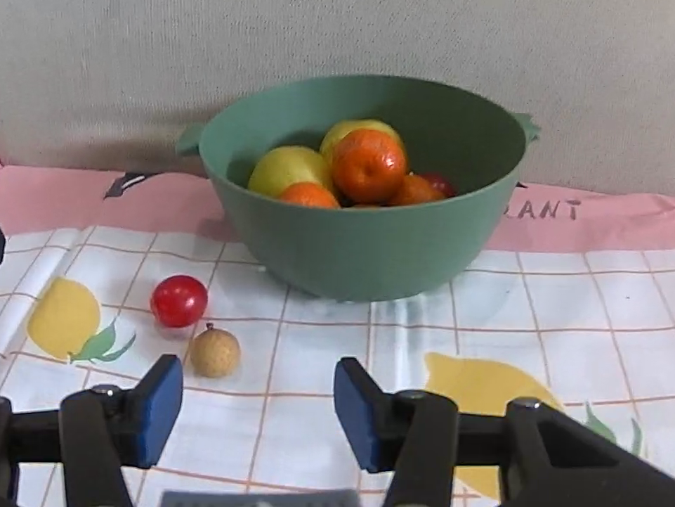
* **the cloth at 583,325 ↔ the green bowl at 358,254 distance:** 14.5 cm.
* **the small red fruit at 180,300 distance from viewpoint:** 28.8 cm.
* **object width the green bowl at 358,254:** 15.4 cm.
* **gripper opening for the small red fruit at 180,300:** 3.3 cm.
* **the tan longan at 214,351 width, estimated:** 2.8 cm.
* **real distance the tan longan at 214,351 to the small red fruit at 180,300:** 4.2 cm.
